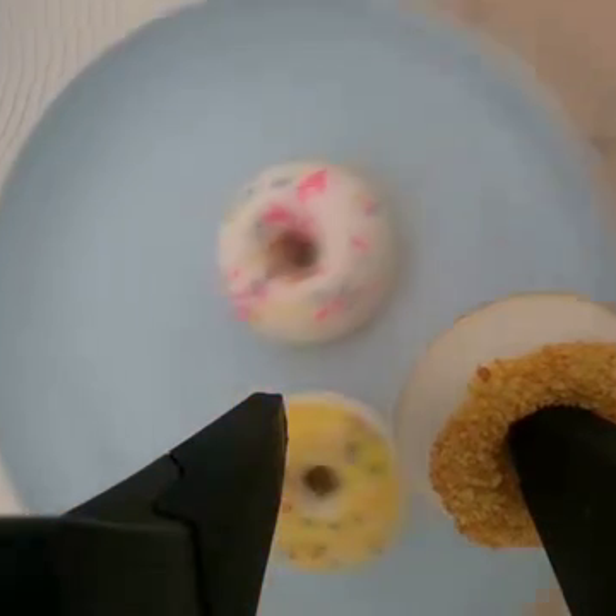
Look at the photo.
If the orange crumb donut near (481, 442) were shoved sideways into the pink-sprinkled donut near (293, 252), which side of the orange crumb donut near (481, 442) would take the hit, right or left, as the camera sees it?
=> Left.
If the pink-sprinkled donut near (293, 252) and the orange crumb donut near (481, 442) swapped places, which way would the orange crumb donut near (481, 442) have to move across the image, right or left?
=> Left.
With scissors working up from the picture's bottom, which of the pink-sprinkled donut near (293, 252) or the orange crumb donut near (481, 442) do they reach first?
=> The orange crumb donut.
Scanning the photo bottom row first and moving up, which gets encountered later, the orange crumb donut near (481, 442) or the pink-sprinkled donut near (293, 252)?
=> The pink-sprinkled donut.
